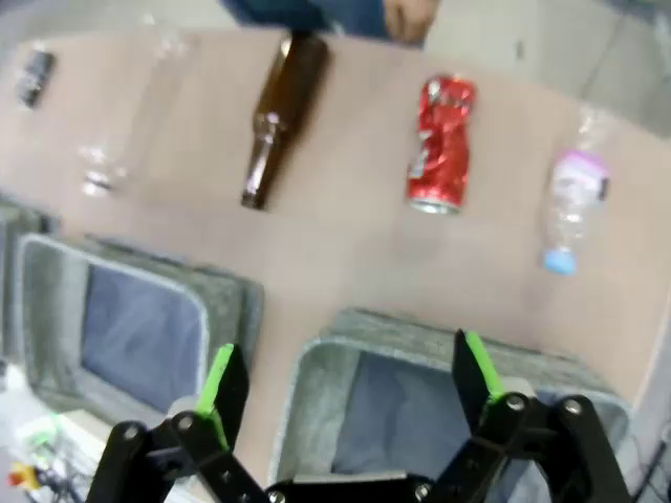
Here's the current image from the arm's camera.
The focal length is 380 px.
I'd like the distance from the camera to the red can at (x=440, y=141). Roughly 12.8 in.
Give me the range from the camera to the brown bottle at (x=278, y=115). Roughly 14.0 in.
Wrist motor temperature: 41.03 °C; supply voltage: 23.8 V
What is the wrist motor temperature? 41.03 °C
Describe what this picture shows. A robot gripper is held above a table with bottles, a can and a small dark object laid out in a row beyond some grey fabric bins.
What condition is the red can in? The red can is dented and crushed.
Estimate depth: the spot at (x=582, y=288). Roughly 13.2 in.
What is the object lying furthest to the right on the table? It is a clear plastic bottle with a light blue cap.
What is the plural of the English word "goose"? Geese
